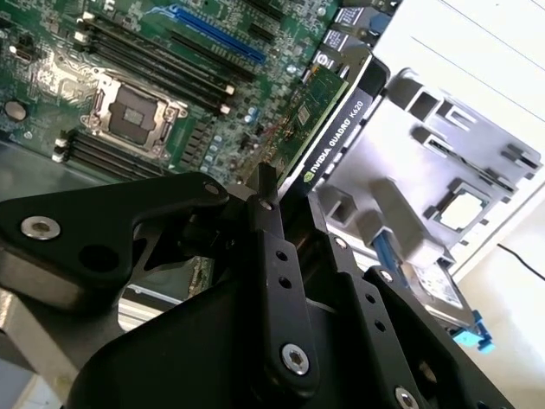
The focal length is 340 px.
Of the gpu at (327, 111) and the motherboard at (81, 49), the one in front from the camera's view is the gpu.
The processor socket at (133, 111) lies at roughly 36 centimetres from the camera.
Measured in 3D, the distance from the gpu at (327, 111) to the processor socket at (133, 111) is 30 centimetres.
